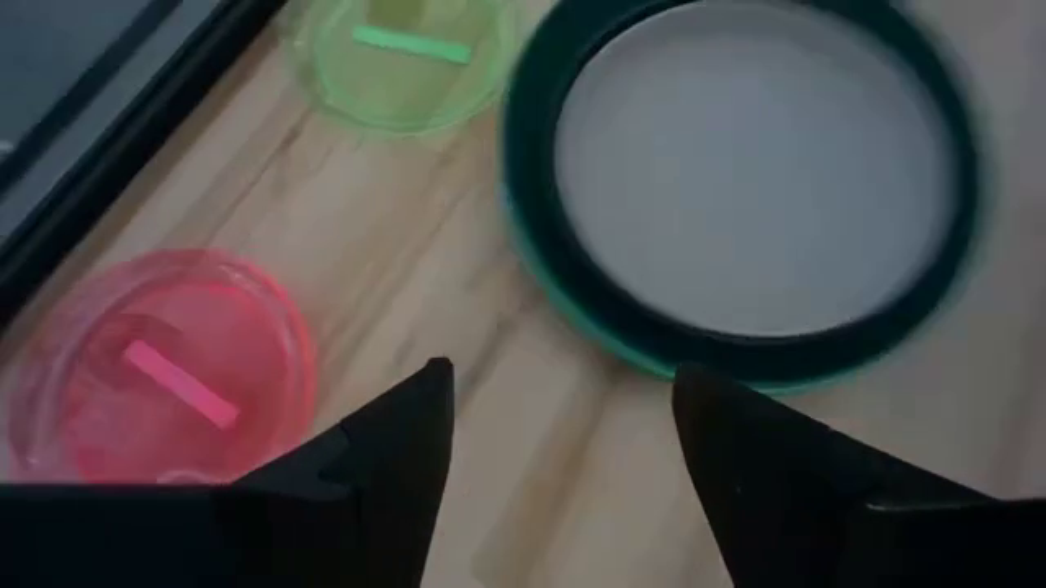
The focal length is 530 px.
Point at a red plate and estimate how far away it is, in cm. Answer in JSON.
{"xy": [156, 368], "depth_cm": 28.4}
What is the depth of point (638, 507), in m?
0.274
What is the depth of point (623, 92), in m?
0.288
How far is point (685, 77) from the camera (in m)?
0.292
